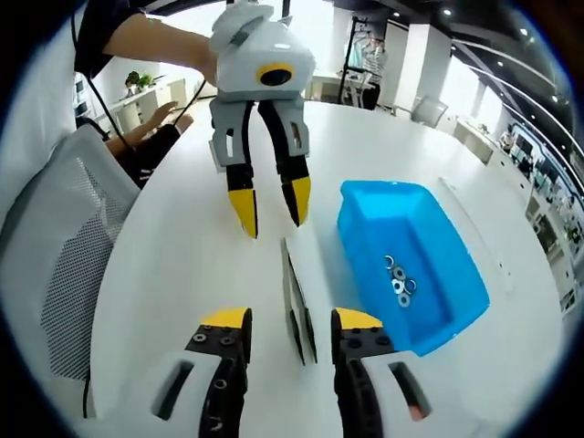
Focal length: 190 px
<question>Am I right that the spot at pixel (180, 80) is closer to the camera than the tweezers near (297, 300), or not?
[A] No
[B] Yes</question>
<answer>A</answer>
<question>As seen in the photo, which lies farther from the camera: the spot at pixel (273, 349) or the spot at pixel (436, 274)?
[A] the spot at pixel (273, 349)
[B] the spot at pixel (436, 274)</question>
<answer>B</answer>
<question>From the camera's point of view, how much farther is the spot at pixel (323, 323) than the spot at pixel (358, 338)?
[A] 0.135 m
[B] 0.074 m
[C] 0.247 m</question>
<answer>B</answer>
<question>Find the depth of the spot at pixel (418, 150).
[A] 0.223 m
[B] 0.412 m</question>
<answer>B</answer>
